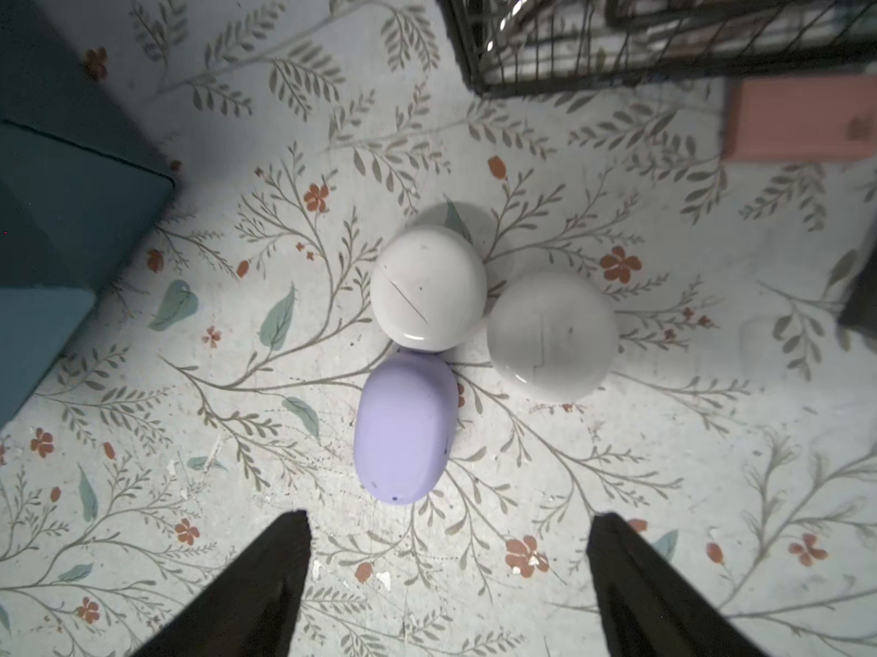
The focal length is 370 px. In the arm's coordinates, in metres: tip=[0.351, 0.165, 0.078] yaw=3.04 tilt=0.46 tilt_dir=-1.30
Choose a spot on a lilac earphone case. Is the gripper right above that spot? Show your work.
Lilac earphone case: pixel (405, 427)
Going straight down, the gripper lands at: (483, 436)
Gap right in the picture ≈ -0.027 m
Gap up in the picture ≈ 0.009 m
Picture right, in the arm's axes = (cos(yaw), sin(yaw)) = (cos(3.04), sin(3.04)) = (-0.995, 0.101)
Picture up, in the arm's axes = (-sin(yaw), cos(yaw)) = (-0.101, -0.995)
Move = gap right · picture right + gap up · picture up = -0.027 · (-0.995, 0.101) + 0.009 · (-0.101, -0.995) = (0.026, -0.012) m
Target = tip + move = (0.351, 0.165) + (0.026, -0.012) = (0.377, 0.153) m
Distance to move = √(0.026² + (-0.012)²) = 0.029 m
Lined up (within 0.02 m)? 0.029 ≥ 0.02, so no
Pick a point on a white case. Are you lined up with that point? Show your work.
White case: pixel (427, 288)
Going straight down, the gripper lands at: (483, 436)
Gap right in the picture ≈ -0.020 m
Gap up in the picture ≈ 0.060 m
Picture right, in the arm's axes = (cos(yaw), sin(yaw)) = (cos(3.04), sin(3.04)) = (-0.995, 0.101)
Picture up, in the arm's axes = (-sin(yaw), cos(yaw)) = (-0.101, -0.995)
Move = gap right · picture right + gap up · picture up = -0.020 · (-0.995, 0.101) + 0.060 · (-0.101, -0.995) = (0.014, -0.062) m
Target = tip + move = (0.351, 0.165) + (0.014, -0.062) = (0.365, 0.103) m
Distance to move = √(0.014² + (-0.062)²) = 0.064 m
Lined up (within 0.02 m)? 0.064 ≥ 0.02, so no
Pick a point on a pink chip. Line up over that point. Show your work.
Pink chip: pixel (802, 116)
Going straight down, the gripper lands at: (483, 436)
Gap right in the picture ≈ 0.112 m
Gap up in the picture ≈ 0.117 m
Picture right, in the arm's axes = (cos(yaw), sin(yaw)) = (cos(3.04), sin(3.04)) = (-0.995, 0.101)
Picture up, in the arm's axes = (-sin(yaw), cos(yaw)) = (-0.101, -0.995)
Move = gap right · picture right + gap up · picture up = 0.112 · (-0.995, 0.101) + 0.117 · (-0.101, -0.995) = (-0.123, -0.105) m
Target = tip + move = (0.351, 0.165) + (-0.123, -0.105) = (0.228, 0.060) m
Distance to move = √((-0.123)² + (-0.105)²) = 0.162 m
Already lined up (within 0.02 m)? 0.162 ≥ 0.02, so no
